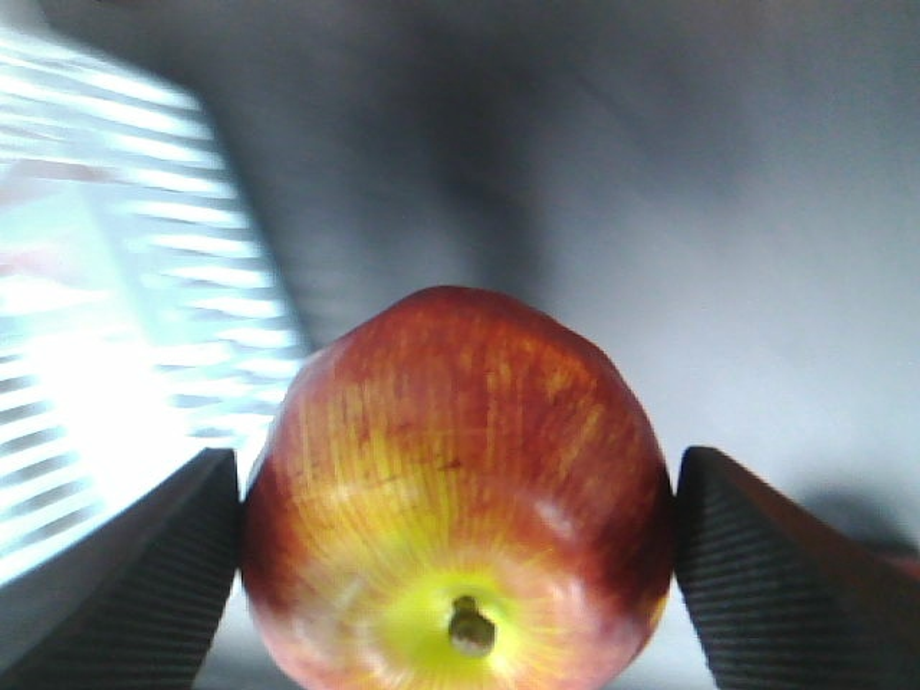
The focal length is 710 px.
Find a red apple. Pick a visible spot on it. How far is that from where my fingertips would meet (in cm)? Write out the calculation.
Where the fingertips would meet: pixel (461, 504), depth ~ 12.0 cm
Red apple: pixel (457, 525), depth ~ 9.1 cm
Ahead = object depth - fingertip depth = 9.1 - 12.0 = -2.9 cm
Right of the fingertips ~ -0.1 cm
Down from the fingertips ~ -0.5 cm
Distance = sqrt(ahead**2 + right**2 + down**2) = sqrt((-2.9)**2 + (-0.1)**2 + (-0.5)**2) = 2.9 cm
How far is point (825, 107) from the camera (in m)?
0.237
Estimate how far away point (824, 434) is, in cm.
27.1
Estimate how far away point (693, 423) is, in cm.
31.2
